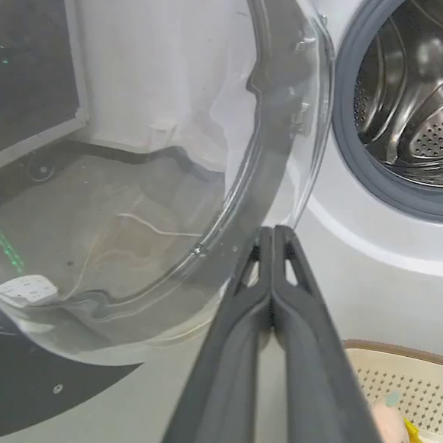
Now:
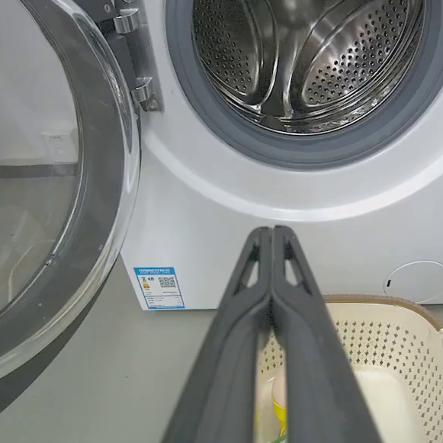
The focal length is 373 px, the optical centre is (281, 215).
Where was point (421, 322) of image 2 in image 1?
out of view
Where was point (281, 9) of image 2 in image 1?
[414, 60]
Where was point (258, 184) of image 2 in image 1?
[372, 222]
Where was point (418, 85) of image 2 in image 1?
out of view
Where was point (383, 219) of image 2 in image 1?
out of view
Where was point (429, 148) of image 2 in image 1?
out of view
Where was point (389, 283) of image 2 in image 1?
out of view
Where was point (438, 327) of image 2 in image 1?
out of view
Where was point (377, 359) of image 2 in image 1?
out of view
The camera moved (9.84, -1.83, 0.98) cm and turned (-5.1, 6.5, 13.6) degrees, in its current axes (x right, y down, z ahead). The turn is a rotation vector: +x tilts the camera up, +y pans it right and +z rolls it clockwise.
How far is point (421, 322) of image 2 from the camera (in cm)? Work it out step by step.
Same point in image 1: out of view, so can't triangulate
Depth: about 52.9 cm
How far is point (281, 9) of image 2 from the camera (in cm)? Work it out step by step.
Same point in image 1: (414, 60)
Lens distortion: small
Corrected for the turn = (414, 60) rotated by (5.1, -6.5, -13.6) degrees = (329, 2)
Shift in x = 329 - 281 = 48 px
Pixels from centre = 329 - 281 = 48 px
Depth = (focal length * move right - pixels from centre * move ahead) / shift = (373 * 9.84 - 48 * 0.98) / 48 = (3670.32 - 47.04) / 48 = 3623.28 / 48 = 75.5 cm
